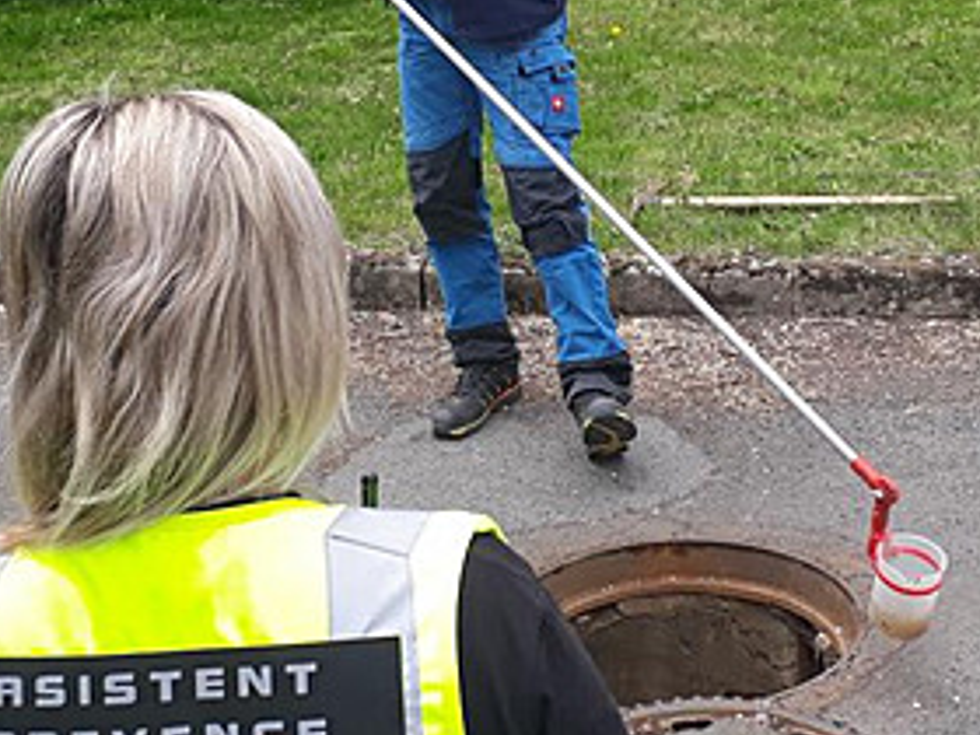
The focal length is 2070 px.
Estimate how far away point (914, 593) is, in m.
4.027
